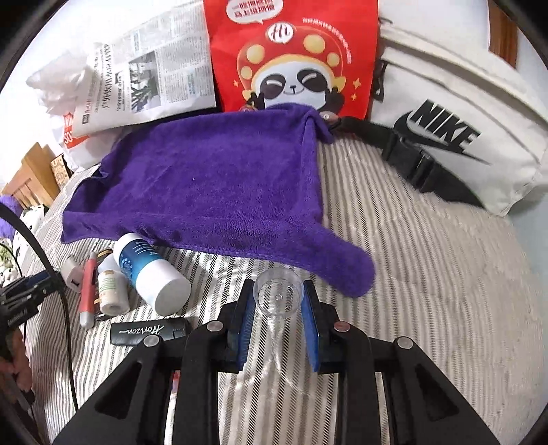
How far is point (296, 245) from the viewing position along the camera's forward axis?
139 mm

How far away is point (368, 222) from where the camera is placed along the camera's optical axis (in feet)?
0.60

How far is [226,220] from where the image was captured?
0.14 meters

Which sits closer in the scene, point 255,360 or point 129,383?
point 129,383

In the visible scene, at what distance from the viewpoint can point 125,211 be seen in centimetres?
20.7

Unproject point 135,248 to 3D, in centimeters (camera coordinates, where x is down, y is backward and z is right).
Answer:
(1.2, -13.8, -11.3)

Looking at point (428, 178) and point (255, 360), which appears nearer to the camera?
point (255, 360)

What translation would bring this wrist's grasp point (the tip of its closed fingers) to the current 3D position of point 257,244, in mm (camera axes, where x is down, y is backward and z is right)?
(-28, -18, -16)

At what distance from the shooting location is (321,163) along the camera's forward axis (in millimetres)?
236

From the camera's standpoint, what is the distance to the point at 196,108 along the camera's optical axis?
0.877 feet

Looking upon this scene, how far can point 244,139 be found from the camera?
26.8cm

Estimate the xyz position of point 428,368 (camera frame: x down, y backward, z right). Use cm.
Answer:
(4.5, -4.5, 5.0)

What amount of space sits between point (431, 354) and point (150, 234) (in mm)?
251

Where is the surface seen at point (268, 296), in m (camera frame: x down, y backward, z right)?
(0.046, -0.145, -0.007)

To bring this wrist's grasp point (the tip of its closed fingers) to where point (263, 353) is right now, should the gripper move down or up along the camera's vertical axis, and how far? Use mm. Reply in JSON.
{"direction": "down", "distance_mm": 43}

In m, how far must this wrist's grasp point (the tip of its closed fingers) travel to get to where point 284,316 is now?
0.02

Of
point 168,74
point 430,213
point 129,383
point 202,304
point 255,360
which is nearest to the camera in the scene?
point 129,383

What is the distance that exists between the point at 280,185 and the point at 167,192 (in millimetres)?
132

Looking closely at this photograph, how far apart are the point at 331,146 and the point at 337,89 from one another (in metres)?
0.09

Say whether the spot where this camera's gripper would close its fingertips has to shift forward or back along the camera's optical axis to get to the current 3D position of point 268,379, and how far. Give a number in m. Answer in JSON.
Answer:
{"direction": "back", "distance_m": 0.018}

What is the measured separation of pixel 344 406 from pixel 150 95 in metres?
0.41

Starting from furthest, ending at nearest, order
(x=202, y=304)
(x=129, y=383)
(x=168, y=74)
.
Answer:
1. (x=168, y=74)
2. (x=202, y=304)
3. (x=129, y=383)

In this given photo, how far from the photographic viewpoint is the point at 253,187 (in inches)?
8.25

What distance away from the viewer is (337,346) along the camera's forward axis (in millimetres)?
67

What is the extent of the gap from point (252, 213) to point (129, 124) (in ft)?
0.93

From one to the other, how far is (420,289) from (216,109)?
13.80 inches

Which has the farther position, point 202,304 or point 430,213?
point 430,213
